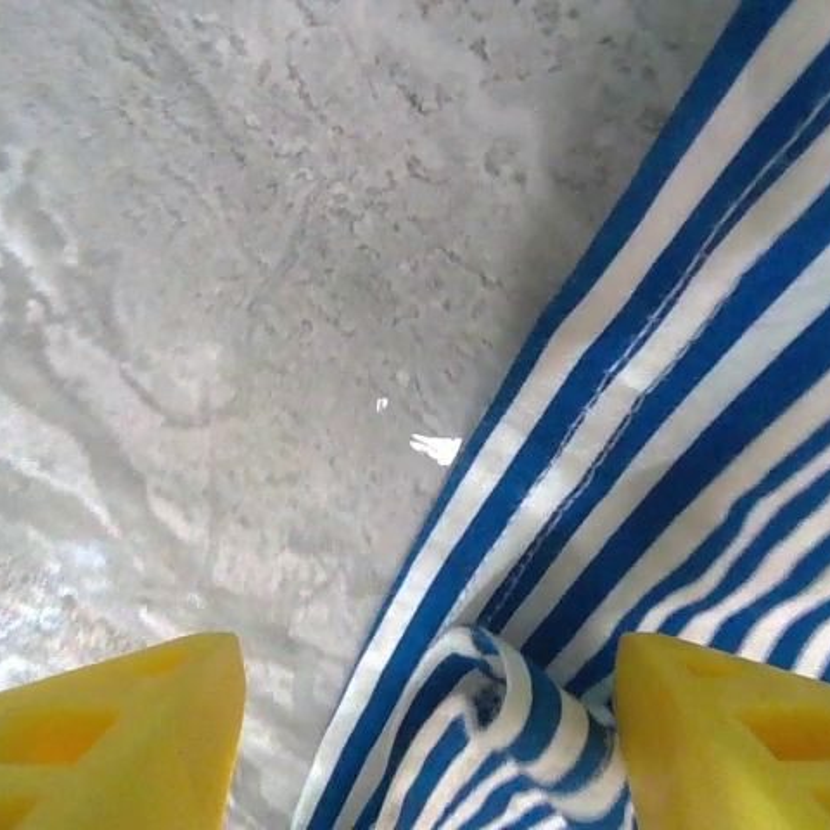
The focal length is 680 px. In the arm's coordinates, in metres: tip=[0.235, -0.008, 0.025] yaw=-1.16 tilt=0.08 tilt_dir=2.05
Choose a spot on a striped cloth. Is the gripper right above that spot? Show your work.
Striped cloth: pixel (711, 457)
Spot straight below the gripper: (437, 581)
Gap right in the picture ≈ 0.039 m
Gap up in the picture ≈ 0.024 m
Picture right, in the arm's axes = (cos(yaw), sin(yaw)) = (cos(-1.16), sin(-1.16)) = (0.399, -0.917)
Picture up, in the arm's axes = (-sin(yaw), cos(yaw)) = (0.917, 0.399)
Move = gap right × picture right + gap up × picture up = 0.039 × (0.399, -0.917) + 0.024 × (0.917, 0.399) = (0.038, -0.026) m
Goal = tip + move = (0.235, -0.008) + (0.038, -0.026) = (0.273, -0.034) m
Distance to move = √(0.038² + (-0.026)²) = 0.046 m
Lined up (within 0.02 m)? 0.046 ≥ 0.02, so no
